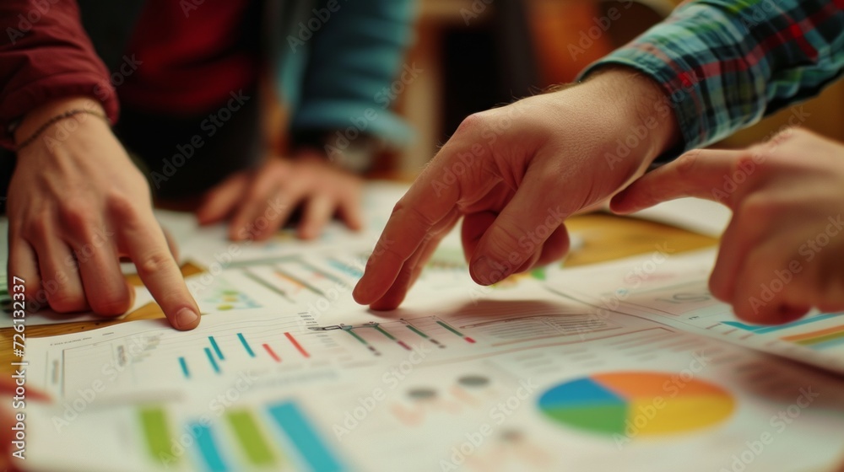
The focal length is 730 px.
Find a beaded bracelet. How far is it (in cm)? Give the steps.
Pixel: (56, 120)
Edge pixels: (14, 148), (101, 113)
Apparent size = sqrt((101 - 14)^2 + (148 - 113)^2) = 94 px
Actual size ≈ 6.0 cm
Depth = focal length * actual size / apparent size = 730 * 6.0 / 94 = 46.6 cm
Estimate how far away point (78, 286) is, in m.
0.43
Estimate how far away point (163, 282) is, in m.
0.42
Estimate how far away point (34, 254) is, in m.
0.44
